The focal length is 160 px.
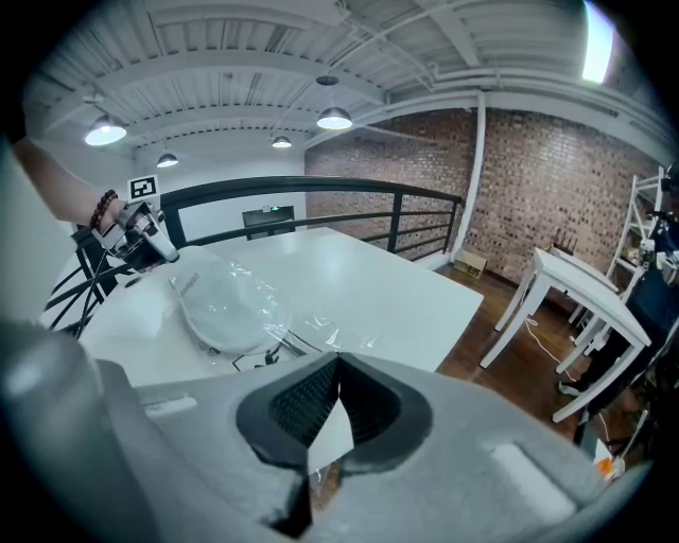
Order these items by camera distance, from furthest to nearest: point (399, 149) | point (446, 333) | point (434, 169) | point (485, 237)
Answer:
point (399, 149), point (434, 169), point (485, 237), point (446, 333)

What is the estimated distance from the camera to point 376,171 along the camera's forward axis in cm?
298.7

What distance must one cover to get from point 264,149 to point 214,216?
271.0 cm

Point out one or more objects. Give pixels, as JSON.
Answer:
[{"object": "film", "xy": [317, 325]}, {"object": "shoe", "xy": [223, 309]}]

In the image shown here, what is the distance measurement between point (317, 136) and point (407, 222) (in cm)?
397.5

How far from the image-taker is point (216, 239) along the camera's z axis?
0.61 meters

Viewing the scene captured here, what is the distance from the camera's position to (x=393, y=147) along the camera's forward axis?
2492 mm

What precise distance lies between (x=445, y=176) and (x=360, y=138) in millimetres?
2188

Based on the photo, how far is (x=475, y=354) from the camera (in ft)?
2.91

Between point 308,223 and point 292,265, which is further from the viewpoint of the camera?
point 308,223

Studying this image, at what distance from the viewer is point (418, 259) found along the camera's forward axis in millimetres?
1806

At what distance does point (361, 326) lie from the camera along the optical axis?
209 mm

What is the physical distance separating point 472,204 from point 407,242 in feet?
4.45

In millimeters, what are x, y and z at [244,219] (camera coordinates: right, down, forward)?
(-3301, -1885, 4846)

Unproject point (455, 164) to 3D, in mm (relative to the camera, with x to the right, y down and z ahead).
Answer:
(1704, -1622, 1800)

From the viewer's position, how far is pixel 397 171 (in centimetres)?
261.9

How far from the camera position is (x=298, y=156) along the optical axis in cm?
479.0

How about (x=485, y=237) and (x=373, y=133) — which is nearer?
(x=485, y=237)
